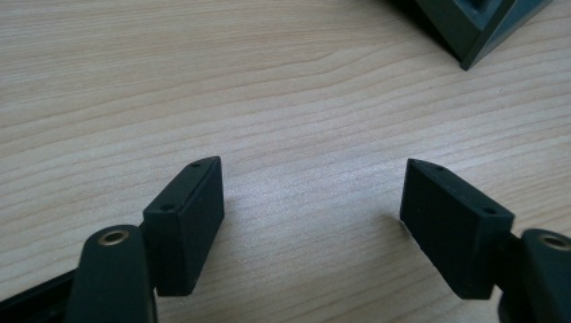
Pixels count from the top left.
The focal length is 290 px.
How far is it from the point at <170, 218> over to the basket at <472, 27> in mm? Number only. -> 159
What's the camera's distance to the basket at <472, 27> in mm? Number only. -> 140
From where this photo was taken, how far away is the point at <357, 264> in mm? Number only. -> 103
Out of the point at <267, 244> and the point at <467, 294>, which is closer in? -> point at <467, 294>
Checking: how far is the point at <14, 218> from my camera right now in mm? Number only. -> 106
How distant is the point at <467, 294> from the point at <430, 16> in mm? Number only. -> 144
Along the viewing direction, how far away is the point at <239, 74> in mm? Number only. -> 145
